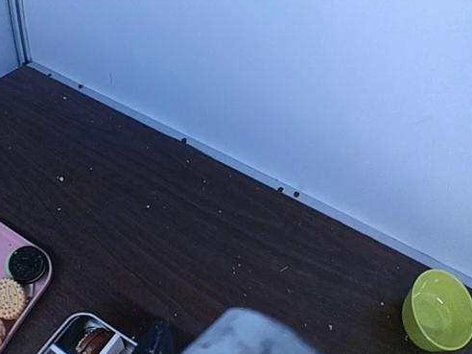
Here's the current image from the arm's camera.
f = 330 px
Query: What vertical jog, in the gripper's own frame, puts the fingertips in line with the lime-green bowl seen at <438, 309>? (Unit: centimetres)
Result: 24cm down
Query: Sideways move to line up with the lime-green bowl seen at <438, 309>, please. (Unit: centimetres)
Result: 31cm to the right
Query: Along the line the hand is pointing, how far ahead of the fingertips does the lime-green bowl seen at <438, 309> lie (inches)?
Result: 7in
